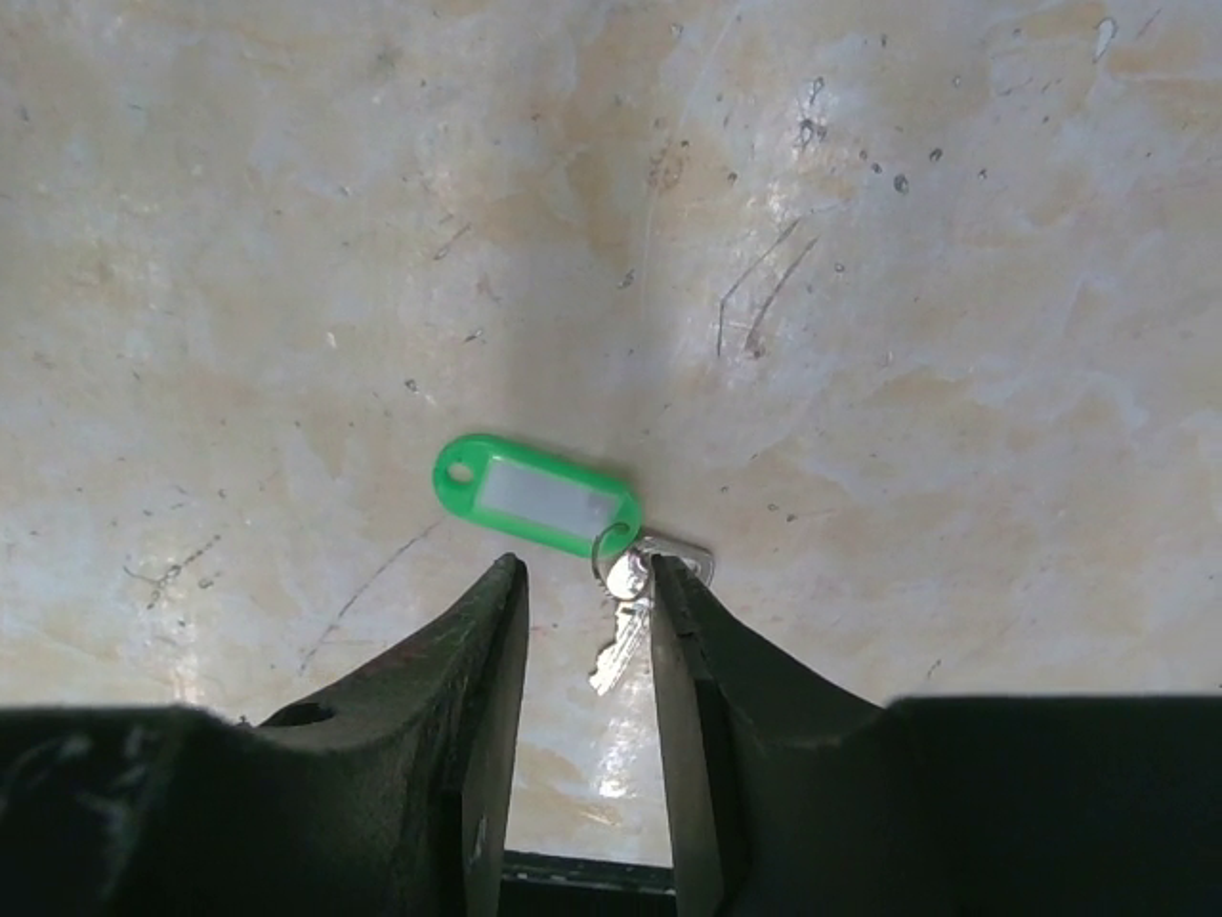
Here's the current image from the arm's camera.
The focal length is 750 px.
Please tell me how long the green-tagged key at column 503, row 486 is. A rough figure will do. 5 centimeters
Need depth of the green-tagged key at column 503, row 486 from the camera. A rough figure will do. 17 centimeters
